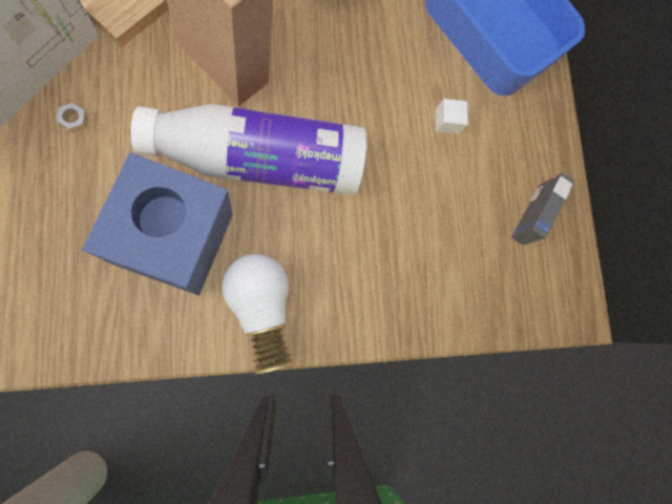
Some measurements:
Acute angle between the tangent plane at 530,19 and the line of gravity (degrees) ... 89
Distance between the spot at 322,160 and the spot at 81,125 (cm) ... 16.6
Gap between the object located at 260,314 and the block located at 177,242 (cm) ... 1.3
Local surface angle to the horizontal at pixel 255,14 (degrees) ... 90
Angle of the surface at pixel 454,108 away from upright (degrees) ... 90
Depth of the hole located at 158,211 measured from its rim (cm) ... 2.0
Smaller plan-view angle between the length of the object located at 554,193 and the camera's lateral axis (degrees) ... 58
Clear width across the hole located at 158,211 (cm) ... 2.9
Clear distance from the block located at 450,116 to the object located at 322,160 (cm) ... 6.8
